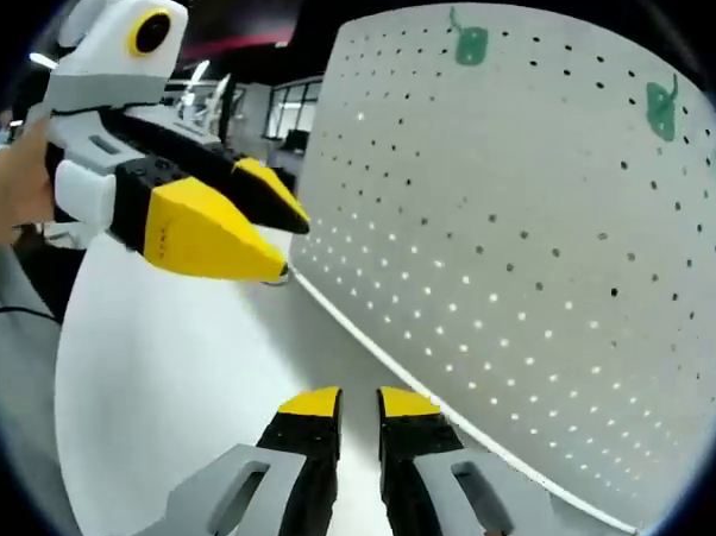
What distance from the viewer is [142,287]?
24.2 cm

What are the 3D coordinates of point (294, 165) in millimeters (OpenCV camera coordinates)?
(-653, -1052, 2384)

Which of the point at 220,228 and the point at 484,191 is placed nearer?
the point at 220,228

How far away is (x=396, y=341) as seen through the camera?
0.240 meters

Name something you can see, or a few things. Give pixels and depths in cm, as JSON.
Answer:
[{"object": "raised bottom rail", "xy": [378, 352], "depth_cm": 26.0}, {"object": "pegboard", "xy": [533, 251], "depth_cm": 13.8}]

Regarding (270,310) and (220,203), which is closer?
(220,203)

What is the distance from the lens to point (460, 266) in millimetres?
181

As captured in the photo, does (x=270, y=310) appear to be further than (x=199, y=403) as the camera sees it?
Yes

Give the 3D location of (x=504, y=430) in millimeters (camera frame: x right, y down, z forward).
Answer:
(130, 144, 161)

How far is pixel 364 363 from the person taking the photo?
250 millimetres

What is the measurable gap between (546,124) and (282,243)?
1.416 ft

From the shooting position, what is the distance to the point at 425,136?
180 mm

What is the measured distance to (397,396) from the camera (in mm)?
93

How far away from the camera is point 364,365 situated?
0.246m

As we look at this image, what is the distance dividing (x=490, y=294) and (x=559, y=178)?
9.7 centimetres

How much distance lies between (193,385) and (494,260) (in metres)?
0.263

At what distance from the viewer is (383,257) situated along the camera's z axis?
23.6 cm

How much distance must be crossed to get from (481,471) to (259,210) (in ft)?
0.421
